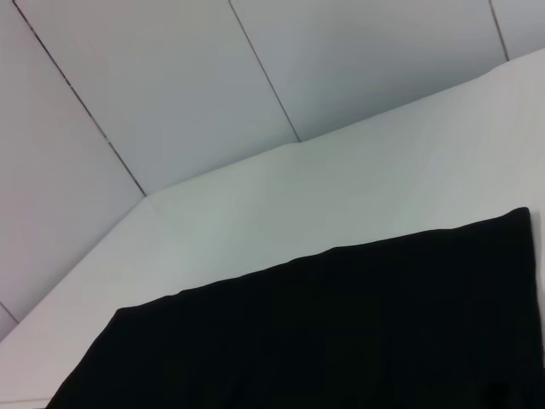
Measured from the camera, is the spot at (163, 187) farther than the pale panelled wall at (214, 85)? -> yes
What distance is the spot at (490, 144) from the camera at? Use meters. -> ~0.624 m
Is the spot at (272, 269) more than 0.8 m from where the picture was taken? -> no
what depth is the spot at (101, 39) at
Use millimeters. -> ~970 mm
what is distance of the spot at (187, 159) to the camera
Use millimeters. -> ~1093 mm
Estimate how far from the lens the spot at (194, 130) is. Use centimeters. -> ~104.1 cm
